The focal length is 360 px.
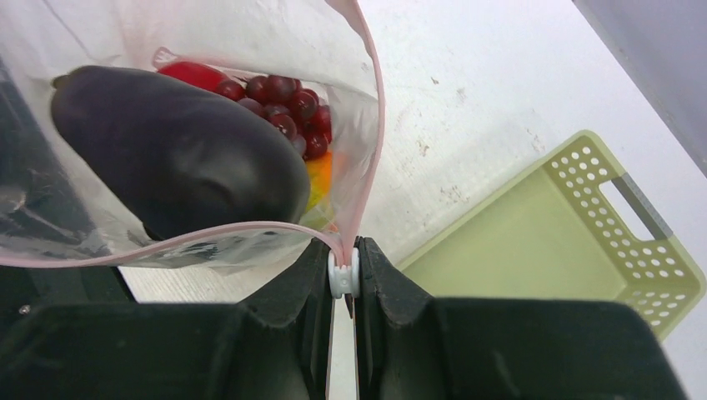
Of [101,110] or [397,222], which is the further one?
[397,222]

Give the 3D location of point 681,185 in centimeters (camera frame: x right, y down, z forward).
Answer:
(46.5, -2.0, 50.2)

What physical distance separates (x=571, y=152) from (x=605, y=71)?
0.211 meters

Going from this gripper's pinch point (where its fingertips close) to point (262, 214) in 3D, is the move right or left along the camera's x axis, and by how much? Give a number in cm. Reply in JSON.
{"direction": "left", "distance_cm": 3.2}

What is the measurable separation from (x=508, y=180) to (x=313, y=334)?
1.411ft

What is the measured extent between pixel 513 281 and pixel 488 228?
67 millimetres

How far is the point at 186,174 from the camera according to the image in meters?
0.136

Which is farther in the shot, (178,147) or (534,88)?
(534,88)

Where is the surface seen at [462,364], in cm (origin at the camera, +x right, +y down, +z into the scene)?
(0.9, 1.4, 3.0)

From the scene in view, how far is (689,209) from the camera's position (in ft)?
1.622

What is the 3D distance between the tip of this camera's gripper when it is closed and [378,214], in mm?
266

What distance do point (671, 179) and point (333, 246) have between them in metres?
0.597

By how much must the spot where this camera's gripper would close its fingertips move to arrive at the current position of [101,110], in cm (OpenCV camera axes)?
(-10.2, -5.6, 0.1)

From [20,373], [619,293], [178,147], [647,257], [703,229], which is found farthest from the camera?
[703,229]

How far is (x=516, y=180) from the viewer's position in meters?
0.421

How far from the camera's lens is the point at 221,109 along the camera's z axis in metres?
0.150

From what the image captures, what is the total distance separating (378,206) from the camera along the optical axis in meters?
0.415

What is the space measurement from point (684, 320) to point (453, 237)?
324mm

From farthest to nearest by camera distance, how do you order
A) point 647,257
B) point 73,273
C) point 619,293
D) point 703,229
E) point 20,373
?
1. point 703,229
2. point 619,293
3. point 647,257
4. point 73,273
5. point 20,373

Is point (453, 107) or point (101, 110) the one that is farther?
point (453, 107)

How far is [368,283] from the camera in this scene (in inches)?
3.66

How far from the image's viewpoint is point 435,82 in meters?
0.466

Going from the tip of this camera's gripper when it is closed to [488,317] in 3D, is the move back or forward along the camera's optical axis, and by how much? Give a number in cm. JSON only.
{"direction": "back", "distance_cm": 11.6}

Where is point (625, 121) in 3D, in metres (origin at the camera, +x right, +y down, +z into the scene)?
(0.392, -0.112, 0.510)

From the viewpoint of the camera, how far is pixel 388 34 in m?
0.469

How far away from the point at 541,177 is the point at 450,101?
0.151 metres

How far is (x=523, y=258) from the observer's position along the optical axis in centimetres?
43.0
